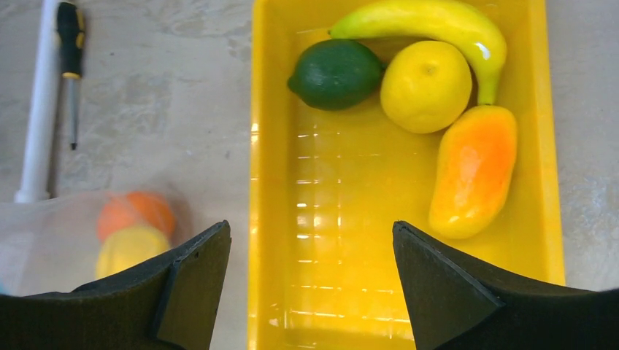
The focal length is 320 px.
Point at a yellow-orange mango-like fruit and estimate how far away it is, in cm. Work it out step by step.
Location: (478, 142)
Edge pixels: (464, 238), (484, 106)
Size in the image = √((484 - 464)² + (238 - 106)²) = 134 px
Physical size ≈ 11.2 cm
Depth = focal length · physical size / size in the image = 320 · 11.2 / 134 = 26.7 cm
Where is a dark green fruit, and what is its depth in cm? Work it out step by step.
Location: (333, 80)
Edge pixels: (300, 57), (371, 93)
Size in the image = √((371 - 300)² + (93 - 57)²) = 80 px
Physical size ≈ 7.4 cm
Depth = focal length · physical size / size in the image = 320 · 7.4 / 80 = 29.6 cm
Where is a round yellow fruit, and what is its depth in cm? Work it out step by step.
Location: (426, 87)
Edge pixels: (412, 131), (442, 42)
Size in the image = √((442 - 412)² + (131 - 42)²) = 94 px
Physical size ≈ 7.5 cm
Depth = focal length · physical size / size in the image = 320 · 7.5 / 94 = 25.5 cm
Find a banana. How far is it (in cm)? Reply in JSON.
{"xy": [445, 21], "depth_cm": 25.6}
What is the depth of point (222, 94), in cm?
37.9
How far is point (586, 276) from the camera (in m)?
0.27
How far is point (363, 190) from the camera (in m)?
0.32
